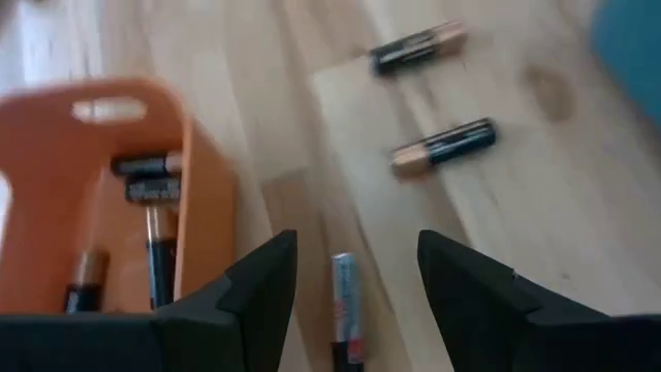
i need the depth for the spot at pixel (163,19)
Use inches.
8.5 in

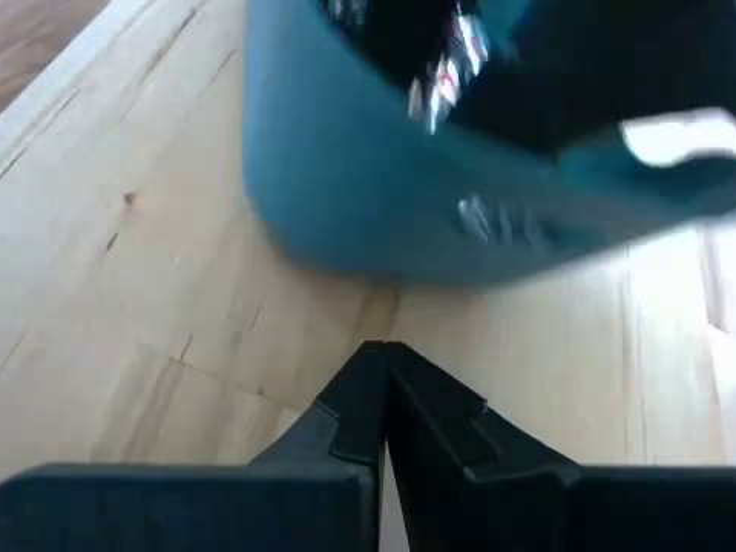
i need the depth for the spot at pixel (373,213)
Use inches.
3.6 in

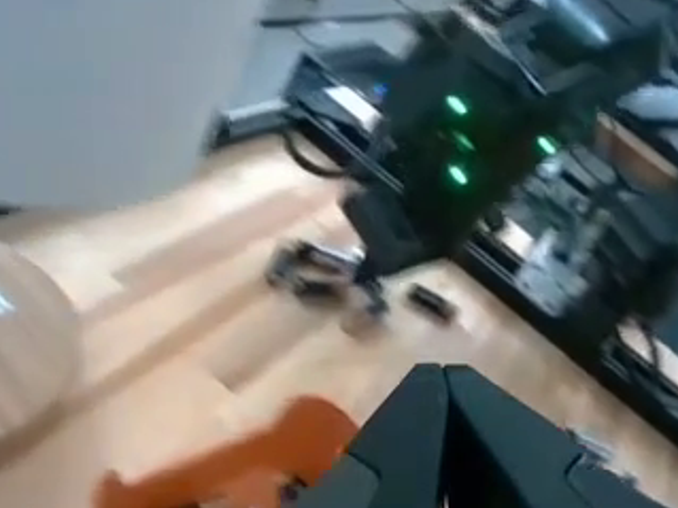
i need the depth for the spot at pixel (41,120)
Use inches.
7.7 in

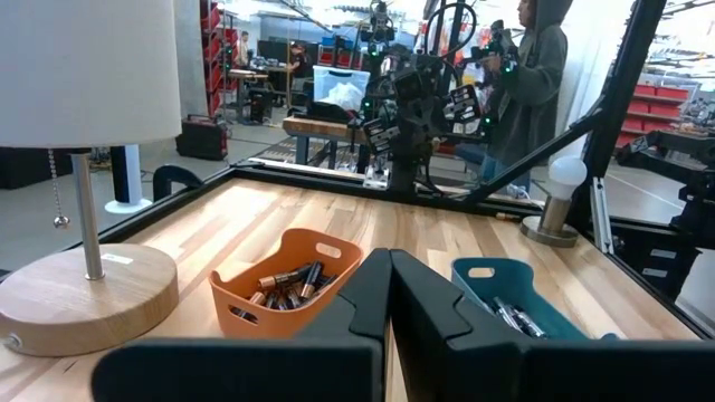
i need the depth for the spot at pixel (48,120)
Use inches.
8.9 in

